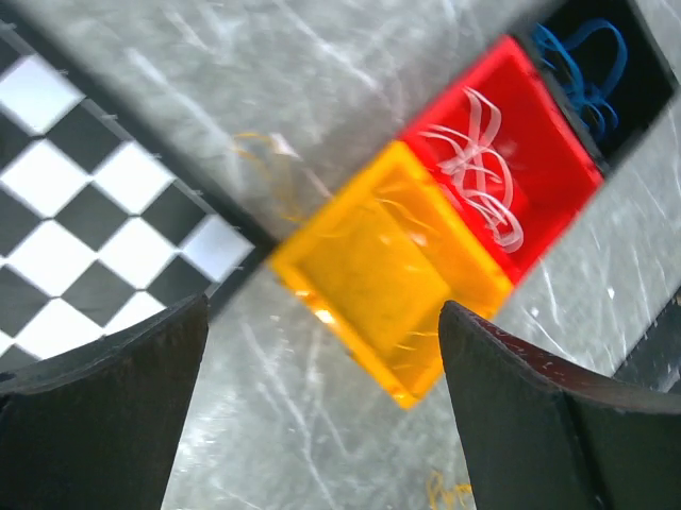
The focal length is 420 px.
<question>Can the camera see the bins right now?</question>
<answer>yes</answer>
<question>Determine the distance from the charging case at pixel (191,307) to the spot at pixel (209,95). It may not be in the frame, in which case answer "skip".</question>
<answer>skip</answer>
